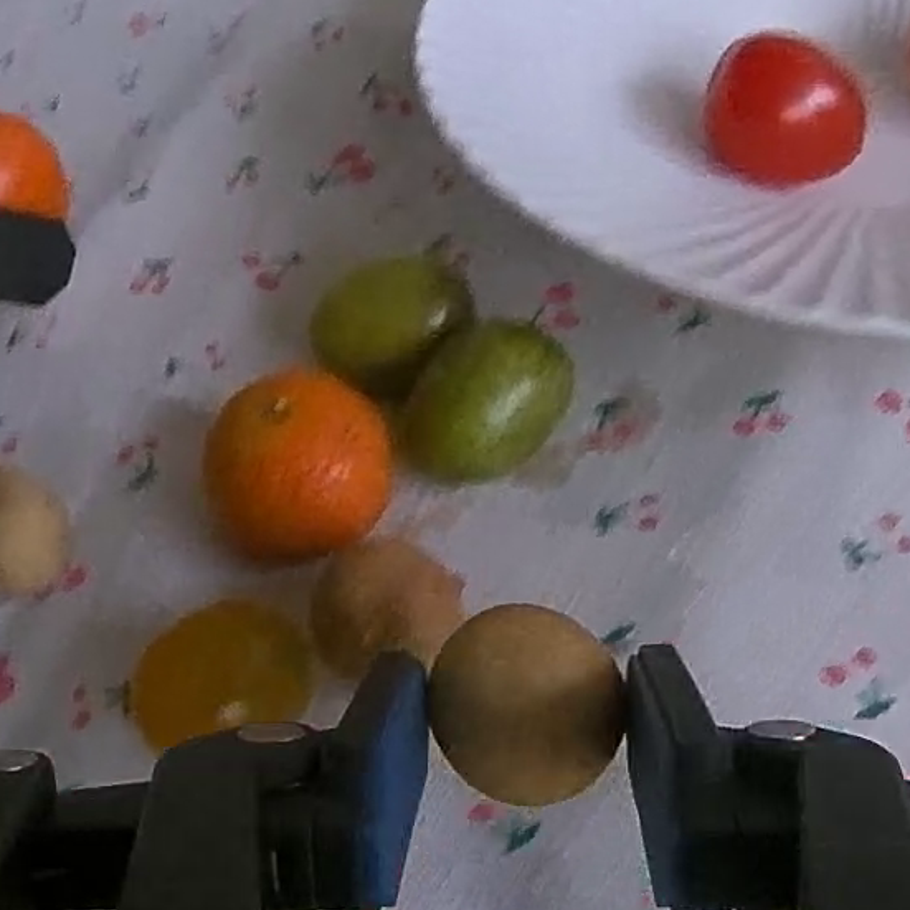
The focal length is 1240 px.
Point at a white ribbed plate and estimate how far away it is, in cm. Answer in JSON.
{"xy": [575, 33], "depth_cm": 30.0}
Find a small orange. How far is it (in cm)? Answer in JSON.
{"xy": [299, 451], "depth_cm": 22.4}
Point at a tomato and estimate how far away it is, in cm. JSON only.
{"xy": [785, 108], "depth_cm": 26.2}
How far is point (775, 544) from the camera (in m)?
0.221
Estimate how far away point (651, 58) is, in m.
0.305
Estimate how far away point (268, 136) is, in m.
0.327
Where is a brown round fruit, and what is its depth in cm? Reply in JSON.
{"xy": [529, 689], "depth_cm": 12.9}
